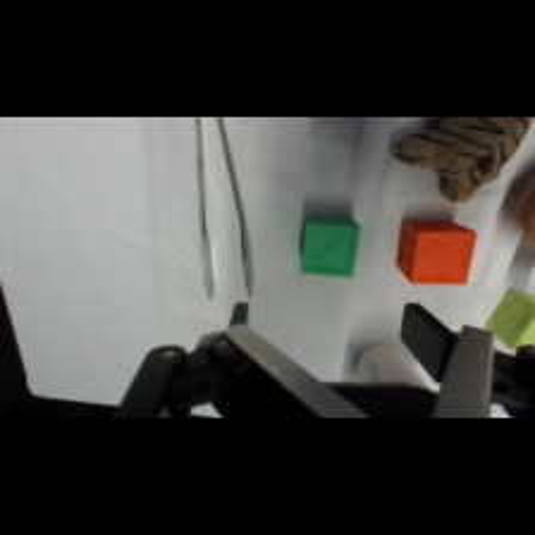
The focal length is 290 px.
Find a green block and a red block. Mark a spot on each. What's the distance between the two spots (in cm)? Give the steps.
Green block: at (330, 247), depth ≈ 29.8 cm
Red block: at (431, 254), depth ≈ 28.9 cm
Difference across the image ≈ 9.9 cm
Depth difference = 29.8 - 28.9 = 0.9 cm
Total distance = √(difference across the image² + depth difference²) = √(9.9² + 0.9²) = 9.9 cm
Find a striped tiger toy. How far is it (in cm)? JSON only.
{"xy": [466, 154], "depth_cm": 23.9}
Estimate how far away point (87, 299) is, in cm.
41.1
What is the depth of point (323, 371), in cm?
41.1
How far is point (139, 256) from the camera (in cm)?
37.9
